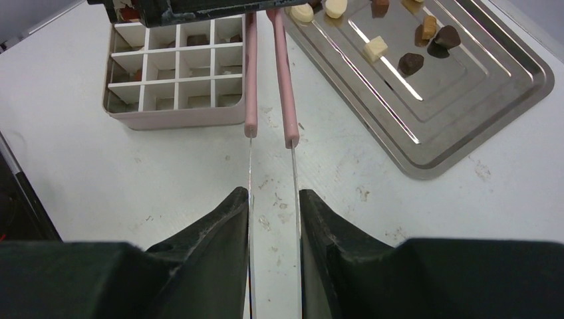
Query: Suppose the brown chunk at (429, 21) gets flicked horizontally so it leaves the picture as soon as possible. Does it go left or right?
Result: Right
Query: Scanning this image left to right, as in English, would you reach the brown chunk at (429, 21) before or after the centre?
Result: After
